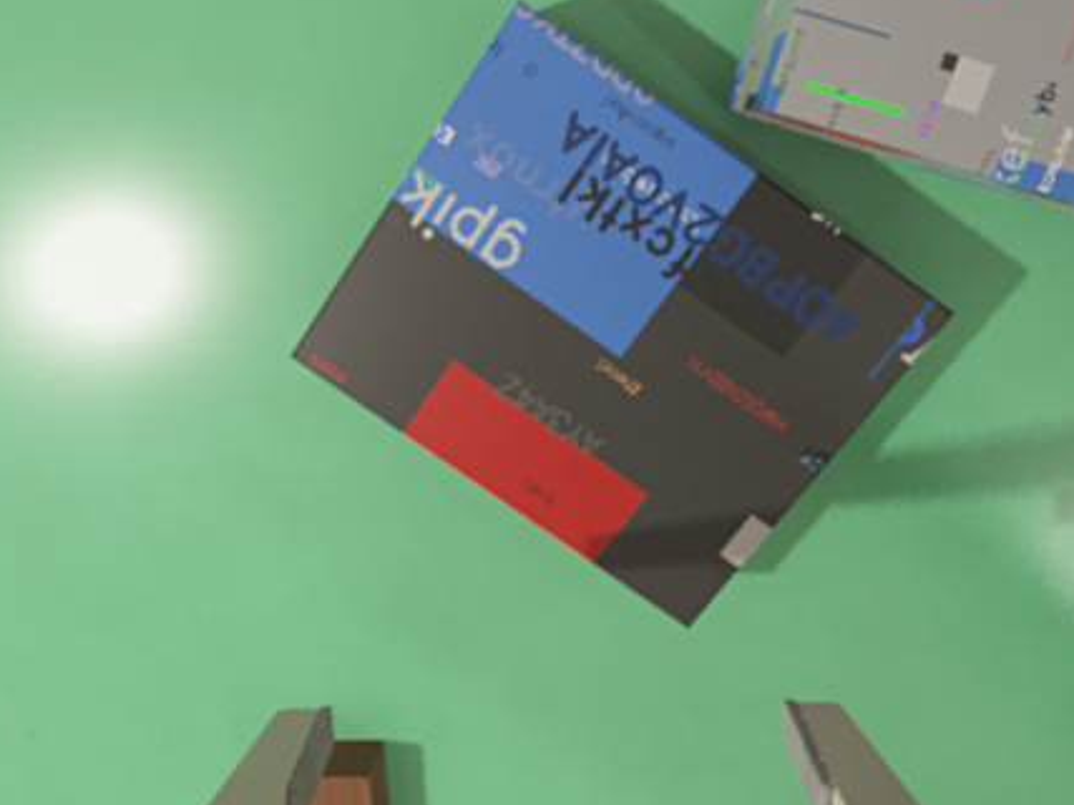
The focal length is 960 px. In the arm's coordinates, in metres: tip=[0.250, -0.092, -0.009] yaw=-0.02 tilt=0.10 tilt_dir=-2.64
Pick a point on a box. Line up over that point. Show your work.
Box: at (614, 320)
Where the gripper would land: (581, 518)
Offset right in the picture ≈ 0.009 m
Offset up in the picture ≈ 0.055 m
Picture right, in the arm's axes = (cos(yaw), sin(yaw)) = (cos(-0.02), sin(-0.02)) = (1.000, -0.020)
Picture up, in the arm's axes = (-sin(yaw), cos(yaw)) = (0.020, 1.000)
Move = offset right · picture right + offset up · picture up = 0.009 · (1.000, -0.020) + 0.055 · (0.020, 1.000) = (0.010, 0.055) m
Goal = tip + move = (0.250, -0.092) + (0.010, 0.055) = (0.260, -0.037) m
Length of the move = √(0.010² + 0.055²) = 0.056 m
Lined up before the move (within 0.02 m)? 0.056 ≥ 0.02, so no
